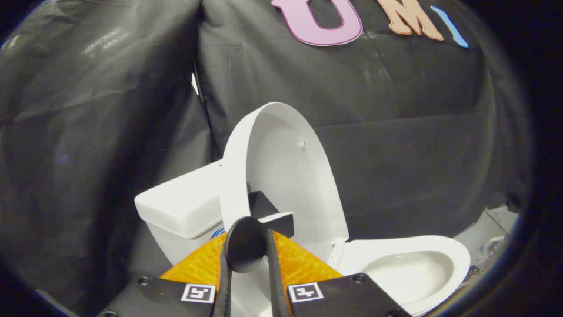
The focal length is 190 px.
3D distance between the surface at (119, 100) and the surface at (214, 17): 56.4 cm.
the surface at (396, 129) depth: 58.5 cm.
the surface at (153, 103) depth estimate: 39.3 cm.
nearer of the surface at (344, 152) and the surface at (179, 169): The surface at (179, 169).
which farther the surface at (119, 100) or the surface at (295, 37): The surface at (295, 37).
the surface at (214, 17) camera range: 52.9 cm.
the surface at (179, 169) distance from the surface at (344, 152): 51.7 cm.
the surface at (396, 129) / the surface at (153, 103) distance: 75.7 cm.
